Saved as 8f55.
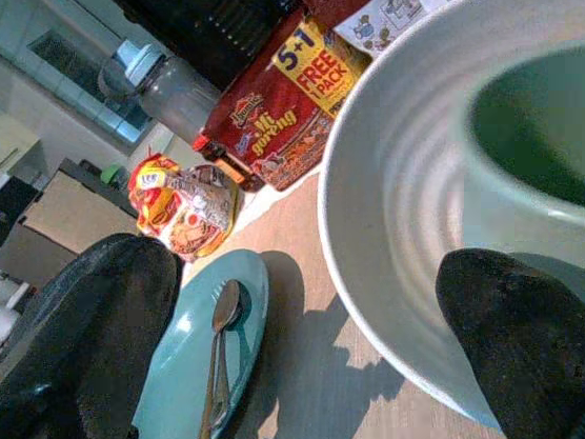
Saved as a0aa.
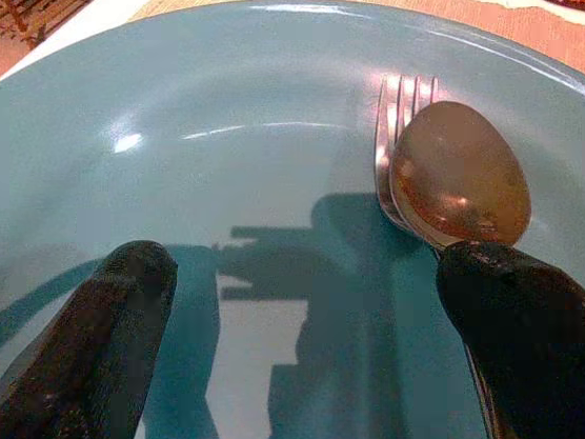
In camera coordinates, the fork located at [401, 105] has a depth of 13.7 cm.
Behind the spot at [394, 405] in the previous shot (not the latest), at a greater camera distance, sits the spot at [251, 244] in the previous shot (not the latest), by 27.2 cm.
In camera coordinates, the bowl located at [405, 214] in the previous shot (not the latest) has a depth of 15.6 cm.
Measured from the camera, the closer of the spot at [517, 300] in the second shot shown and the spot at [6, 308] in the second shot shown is the spot at [517, 300] in the second shot shown.
